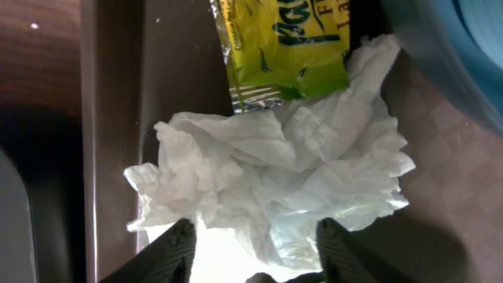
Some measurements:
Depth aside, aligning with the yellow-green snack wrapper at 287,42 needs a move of 11 millimetres right and 65 millimetres up.
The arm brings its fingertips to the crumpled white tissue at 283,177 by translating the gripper 12 millimetres right, 21 millimetres up and 6 millimetres forward.
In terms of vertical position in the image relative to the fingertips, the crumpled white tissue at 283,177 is further up.
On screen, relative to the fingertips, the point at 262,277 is lower.
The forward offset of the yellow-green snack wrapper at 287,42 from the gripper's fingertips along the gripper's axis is 15 millimetres.
